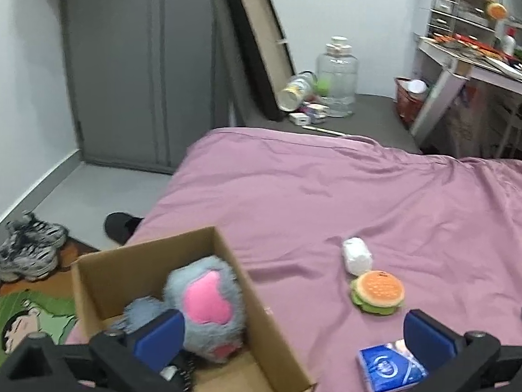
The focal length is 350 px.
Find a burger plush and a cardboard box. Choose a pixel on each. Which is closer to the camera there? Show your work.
Burger plush: at (378, 292), depth ≈ 39.5 cm
Cardboard box: at (264, 375), depth ≈ 32.9 cm
Comparison: 32.9 < 39.5
Closer: cardboard box
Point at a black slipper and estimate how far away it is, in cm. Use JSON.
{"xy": [120, 225], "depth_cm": 108.0}
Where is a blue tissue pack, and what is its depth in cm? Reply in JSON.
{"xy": [391, 368], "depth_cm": 32.5}
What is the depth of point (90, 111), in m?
1.33
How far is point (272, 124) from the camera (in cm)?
88.9
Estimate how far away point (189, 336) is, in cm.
29.3
